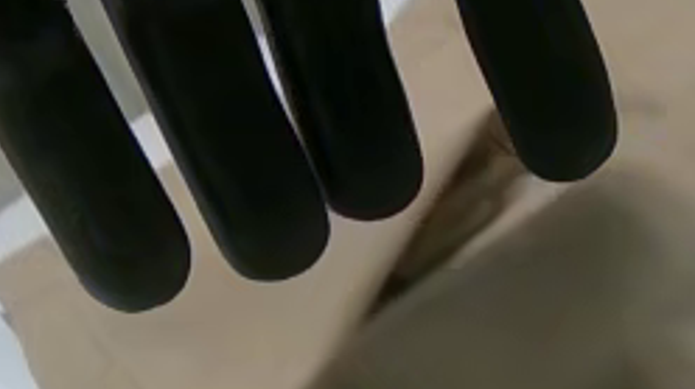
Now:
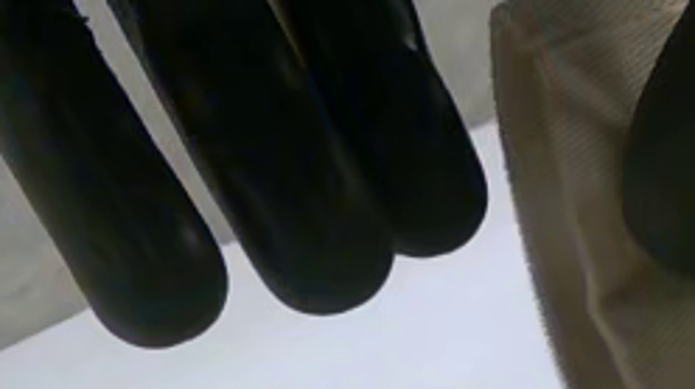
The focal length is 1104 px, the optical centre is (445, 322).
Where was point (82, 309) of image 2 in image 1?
[23, 194]
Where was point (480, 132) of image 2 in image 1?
out of view
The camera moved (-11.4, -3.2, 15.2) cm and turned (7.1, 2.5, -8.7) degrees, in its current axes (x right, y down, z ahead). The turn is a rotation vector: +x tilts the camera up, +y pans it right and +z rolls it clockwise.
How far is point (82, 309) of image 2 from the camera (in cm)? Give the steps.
Match in image 1: (23, 194)
Lens distortion: small
Corrected for the turn = (23, 194) rotated by (-7.1, -2.5, 8.7) degrees = (-14, 264)
Disparity in x = -14 − 82 = -96 px
Pixels from centre = -14 − 445 = -459 px
Depth = (focal length × move right − pixels from centre × move ahead) / disparity = (1104 × (-11.4) − (-459) × 15.2) / (-96) = (-12585.6 − (-6976.8)) / (-96) = -5608.8 / (-96) = 58.4 cm
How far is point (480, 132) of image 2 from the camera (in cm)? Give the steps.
Match in image 1: out of view, so can't triangulate
Depth by eye ≈ 66.7 cm
